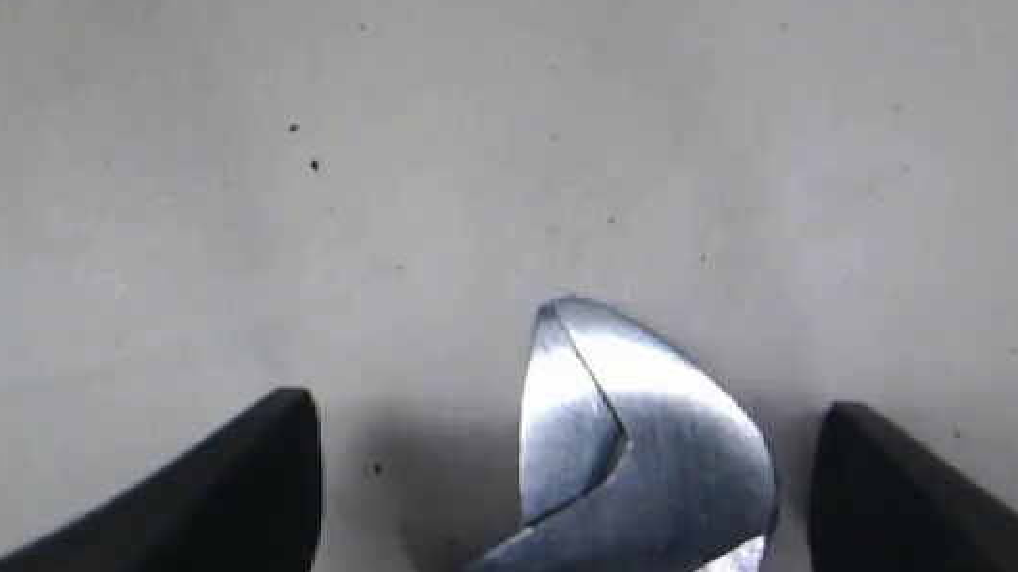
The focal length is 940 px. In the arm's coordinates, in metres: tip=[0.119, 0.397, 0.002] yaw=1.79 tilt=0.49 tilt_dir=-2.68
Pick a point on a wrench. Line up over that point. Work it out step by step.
Wrench: pixel (646, 528)
Spot straight below the gripper: (555, 494)
Error right in the image ≈ 0.011 m
Error up in the image ≈ -0.004 m
Image right, in the arm's axes = (cos(yaw), sin(yaw)) = (cos(1.79), sin(1.79)) = (-0.217, 0.976)
Image up, in the arm's axes = (-sin(yaw), cos(yaw)) = (-0.976, -0.217)
Move = error right * image right + error up * image up = 0.011 * (-0.217, 0.976) + (-0.004) * (-0.976, -0.217) = (0.002, 0.012) m
New position = tip + move = (0.119, 0.397) + (0.002, 0.012) = (0.121, 0.409) m
Distance to move = sqrt(0.002^2 + 0.012^2) = 0.012 m
Lined up already (within 0.02 m)? 0.012 < 0.02, so yes
